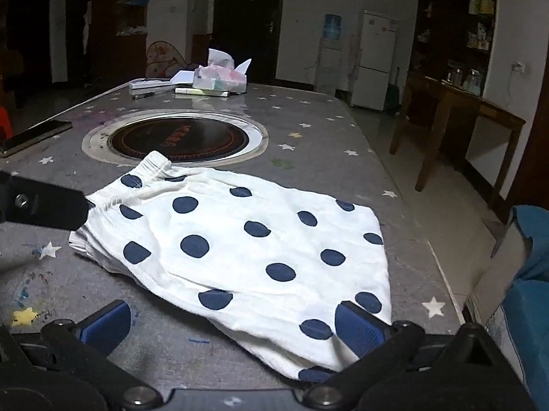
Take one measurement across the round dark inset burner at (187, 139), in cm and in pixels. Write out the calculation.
Real span ≈ 23.2 cm
Opposite edges: (110, 139), (248, 139)
Apparent span = 248 - 110 = 138 px
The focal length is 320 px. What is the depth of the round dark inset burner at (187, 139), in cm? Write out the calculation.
Distance from the camera = focal length · real span / apparent span = 320 · 23.2 / 138 = 53.8 cm
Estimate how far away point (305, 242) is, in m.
0.244
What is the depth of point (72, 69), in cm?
393.6
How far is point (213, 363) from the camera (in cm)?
18.0
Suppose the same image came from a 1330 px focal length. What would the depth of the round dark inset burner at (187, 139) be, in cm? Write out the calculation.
Distance from the camera = focal length · real span / apparent span = 1330 · 23.2 / 138 = 223.6 cm
